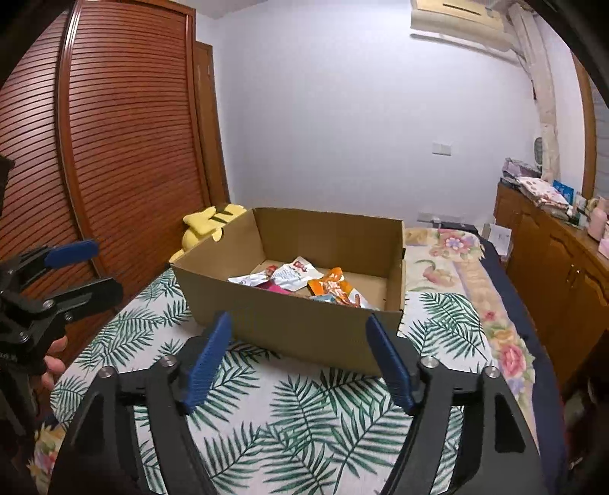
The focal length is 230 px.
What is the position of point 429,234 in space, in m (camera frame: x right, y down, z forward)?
(0.710, -0.098, 1.120)

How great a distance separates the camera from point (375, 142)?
167.8 cm

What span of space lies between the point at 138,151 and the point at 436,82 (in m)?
2.032

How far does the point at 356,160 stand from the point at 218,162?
125.4 centimetres

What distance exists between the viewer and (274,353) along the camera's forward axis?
31.4cm

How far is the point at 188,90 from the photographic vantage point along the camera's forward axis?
2.888 ft

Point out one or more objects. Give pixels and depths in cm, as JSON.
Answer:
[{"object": "slatted wooden wardrobe", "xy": [125, 145], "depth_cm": 64.9}, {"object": "open cardboard box", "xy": [296, 328], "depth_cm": 26.1}, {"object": "yellow plush toy", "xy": [207, 225], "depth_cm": 100.3}]

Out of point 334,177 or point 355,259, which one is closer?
point 355,259

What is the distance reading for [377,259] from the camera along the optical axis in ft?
1.426

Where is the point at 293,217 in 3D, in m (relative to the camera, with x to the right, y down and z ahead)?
(-0.010, -0.069, 0.465)

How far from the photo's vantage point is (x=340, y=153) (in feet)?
5.951

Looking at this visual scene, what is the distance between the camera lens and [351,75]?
143.3 cm

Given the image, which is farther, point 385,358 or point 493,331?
point 493,331

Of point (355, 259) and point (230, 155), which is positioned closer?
point (355, 259)

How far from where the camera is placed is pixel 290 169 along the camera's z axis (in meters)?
2.015

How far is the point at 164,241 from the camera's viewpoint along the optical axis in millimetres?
934

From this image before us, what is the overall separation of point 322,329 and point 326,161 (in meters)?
1.866

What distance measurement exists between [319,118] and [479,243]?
4.952ft
